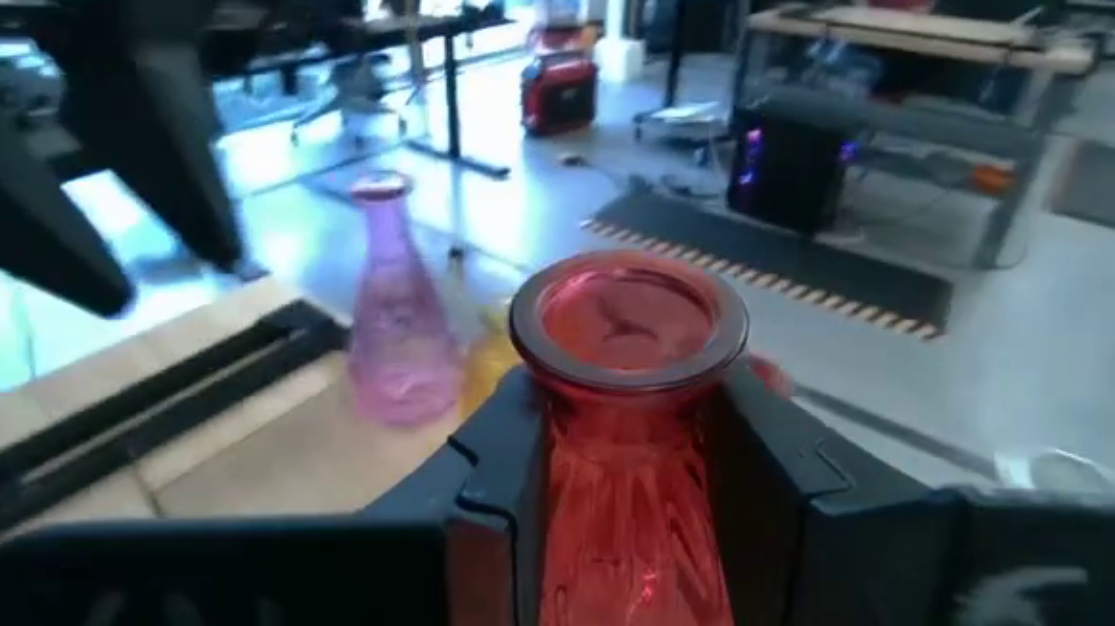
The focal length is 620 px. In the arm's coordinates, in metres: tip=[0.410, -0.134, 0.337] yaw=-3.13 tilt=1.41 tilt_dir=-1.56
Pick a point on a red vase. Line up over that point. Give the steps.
Red vase: at (612, 454)
Spot straight below the gripper: (622, 388)
Offset right in the image ≈ -0.003 m
Offset up in the image ≈ -0.018 m
Image right, in the arm's axes = (cos(yaw), sin(yaw)) = (cos(-3.13), sin(-3.13)) = (-1.000, -0.012)
Image up, in the arm's axes = (-sin(yaw), cos(yaw)) = (0.012, -1.000)
Move = offset right · image right + offset up · image up = -0.003 · (-1.000, -0.012) + (-0.018) · (0.012, -1.000) = (0.003, 0.018) m
New position = tip + move = (0.410, -0.134) + (0.003, 0.018) = (0.413, -0.116) m
Distance to move = √(0.003² + 0.018²) = 0.018 m
Lined up before moving (within 0.02 m)? 0.018 < 0.02, so yes
